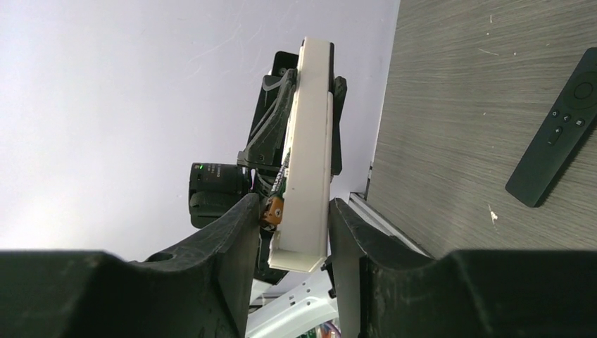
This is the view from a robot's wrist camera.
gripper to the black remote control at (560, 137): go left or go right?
right
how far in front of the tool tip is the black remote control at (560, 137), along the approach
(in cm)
11.9 cm
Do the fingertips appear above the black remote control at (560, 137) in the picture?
no
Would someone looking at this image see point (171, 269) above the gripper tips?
no
